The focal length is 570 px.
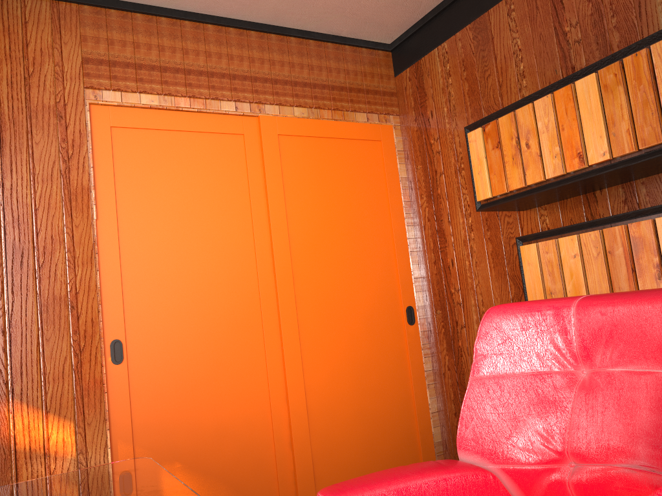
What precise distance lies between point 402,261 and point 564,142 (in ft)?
4.58

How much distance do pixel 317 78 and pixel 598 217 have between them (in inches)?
66.8

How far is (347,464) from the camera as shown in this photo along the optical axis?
2986 mm

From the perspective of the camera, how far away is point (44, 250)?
7.99 feet

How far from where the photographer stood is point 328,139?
3248mm

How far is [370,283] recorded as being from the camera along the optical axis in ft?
10.6

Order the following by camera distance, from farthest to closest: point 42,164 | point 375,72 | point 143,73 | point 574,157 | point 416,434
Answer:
point 375,72 > point 416,434 > point 143,73 > point 42,164 > point 574,157

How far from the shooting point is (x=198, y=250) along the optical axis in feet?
9.23

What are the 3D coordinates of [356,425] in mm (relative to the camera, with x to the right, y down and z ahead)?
(136, 946, 3046)

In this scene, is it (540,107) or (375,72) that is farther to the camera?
(375,72)

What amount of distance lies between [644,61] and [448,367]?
190 centimetres

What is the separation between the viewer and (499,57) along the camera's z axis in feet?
9.13

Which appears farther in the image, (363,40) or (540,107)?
(363,40)

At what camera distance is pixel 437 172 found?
10.5 feet

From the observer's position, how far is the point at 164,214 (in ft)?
9.06

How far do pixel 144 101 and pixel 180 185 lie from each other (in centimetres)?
44

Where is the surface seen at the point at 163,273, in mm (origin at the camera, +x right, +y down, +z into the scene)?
(-795, 121, 2716)

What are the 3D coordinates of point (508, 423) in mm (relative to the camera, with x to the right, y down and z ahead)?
(375, 371, 1211)

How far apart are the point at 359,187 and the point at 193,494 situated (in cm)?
231

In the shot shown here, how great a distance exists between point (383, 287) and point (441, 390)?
2.21 feet

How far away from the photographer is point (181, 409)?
266 cm

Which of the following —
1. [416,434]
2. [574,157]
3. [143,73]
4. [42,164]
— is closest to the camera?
[574,157]

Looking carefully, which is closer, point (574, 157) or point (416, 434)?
point (574, 157)
